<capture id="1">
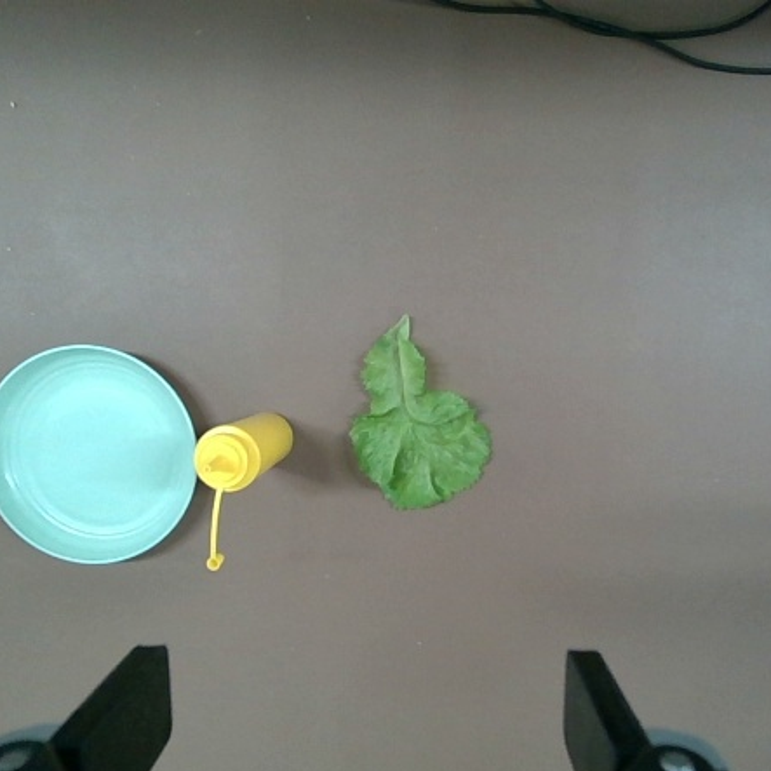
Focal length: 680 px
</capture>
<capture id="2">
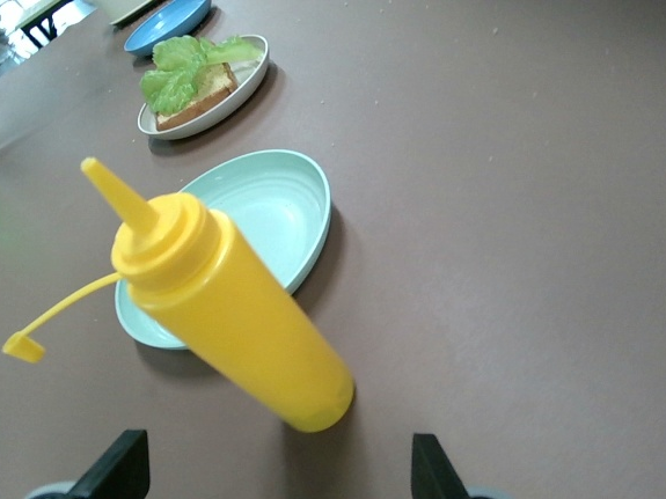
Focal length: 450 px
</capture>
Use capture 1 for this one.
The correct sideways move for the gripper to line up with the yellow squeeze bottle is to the left.
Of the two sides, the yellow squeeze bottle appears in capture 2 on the left.
